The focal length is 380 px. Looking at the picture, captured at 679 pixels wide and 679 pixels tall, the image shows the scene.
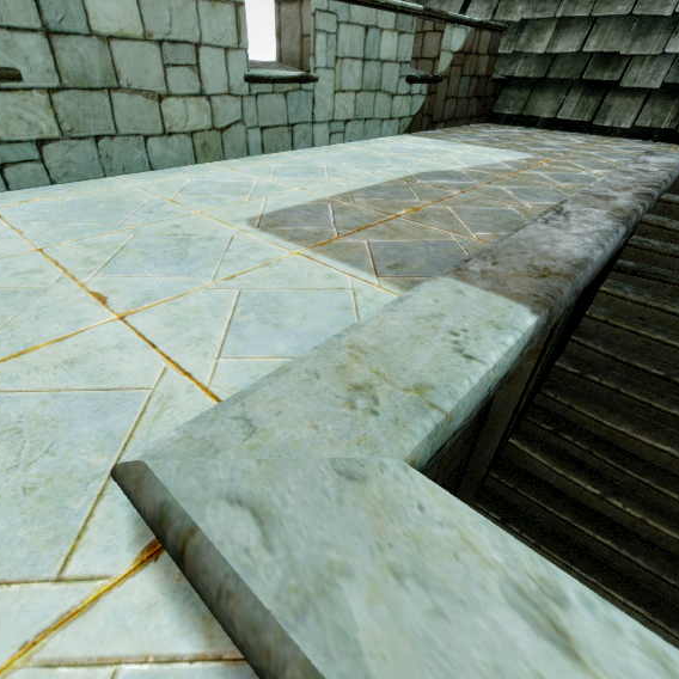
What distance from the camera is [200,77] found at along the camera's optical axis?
12.8 ft

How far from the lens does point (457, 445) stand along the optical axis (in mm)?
3601

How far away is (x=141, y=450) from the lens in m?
0.99

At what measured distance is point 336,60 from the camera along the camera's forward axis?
5113 millimetres

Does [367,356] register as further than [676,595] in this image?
No

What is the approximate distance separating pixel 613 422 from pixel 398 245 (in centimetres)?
355

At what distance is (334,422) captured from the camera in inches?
43.1

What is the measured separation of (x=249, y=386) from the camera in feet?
3.98

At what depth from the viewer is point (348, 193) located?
3.51m

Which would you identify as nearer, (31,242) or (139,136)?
(31,242)

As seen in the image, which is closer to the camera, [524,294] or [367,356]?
[367,356]

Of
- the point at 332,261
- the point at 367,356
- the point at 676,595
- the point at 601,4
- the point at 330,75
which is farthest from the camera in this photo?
the point at 601,4

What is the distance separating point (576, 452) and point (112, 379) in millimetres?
4796

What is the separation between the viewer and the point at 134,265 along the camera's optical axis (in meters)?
2.08

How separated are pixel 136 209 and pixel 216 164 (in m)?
1.71

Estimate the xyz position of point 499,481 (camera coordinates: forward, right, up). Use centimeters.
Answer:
(444, 184, -165)

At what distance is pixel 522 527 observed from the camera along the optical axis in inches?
165

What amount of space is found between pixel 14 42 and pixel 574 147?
706 centimetres

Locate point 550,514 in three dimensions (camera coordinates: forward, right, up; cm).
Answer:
(419, 230, -192)

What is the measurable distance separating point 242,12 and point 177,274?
3.56 m

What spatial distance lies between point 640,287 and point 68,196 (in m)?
6.32

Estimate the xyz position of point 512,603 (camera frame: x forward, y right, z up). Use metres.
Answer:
(0.73, 0.33, -0.51)

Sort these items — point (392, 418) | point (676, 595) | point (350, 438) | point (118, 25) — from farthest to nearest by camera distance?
point (676, 595), point (118, 25), point (392, 418), point (350, 438)
